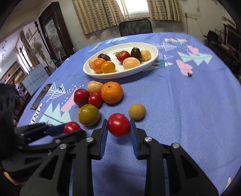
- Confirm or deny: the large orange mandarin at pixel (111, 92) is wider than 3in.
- No.
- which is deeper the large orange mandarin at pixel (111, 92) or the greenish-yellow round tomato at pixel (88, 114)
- The large orange mandarin.
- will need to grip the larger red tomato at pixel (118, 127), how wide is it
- 1.1in.
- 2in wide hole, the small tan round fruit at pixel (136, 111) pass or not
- Yes.
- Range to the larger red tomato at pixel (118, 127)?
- 4.1in.
